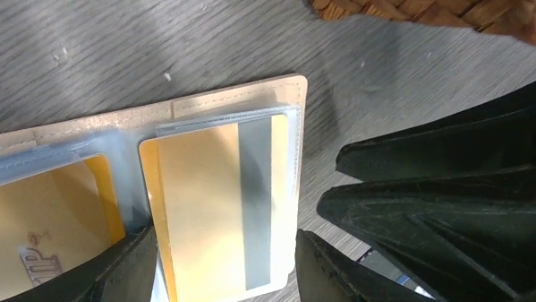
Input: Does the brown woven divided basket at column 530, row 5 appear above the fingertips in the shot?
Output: yes
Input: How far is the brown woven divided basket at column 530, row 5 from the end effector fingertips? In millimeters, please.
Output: about 112mm
